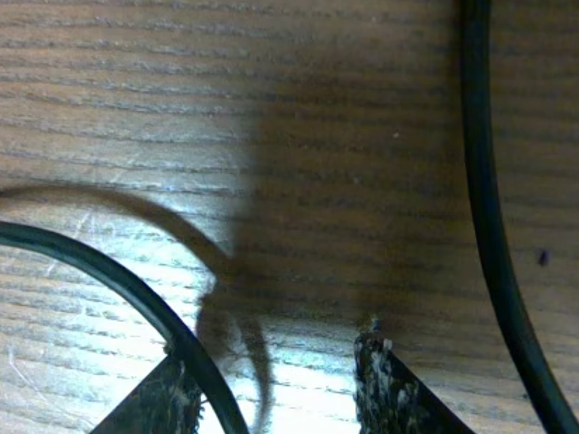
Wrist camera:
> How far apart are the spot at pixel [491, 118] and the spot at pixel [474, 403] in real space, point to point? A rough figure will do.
about 6 centimetres
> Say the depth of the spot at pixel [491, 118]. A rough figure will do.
about 9 centimetres
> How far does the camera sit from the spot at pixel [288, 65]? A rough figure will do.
about 9 centimetres
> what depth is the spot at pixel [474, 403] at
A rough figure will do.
about 10 centimetres
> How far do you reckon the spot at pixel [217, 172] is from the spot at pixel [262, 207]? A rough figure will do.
about 1 centimetre
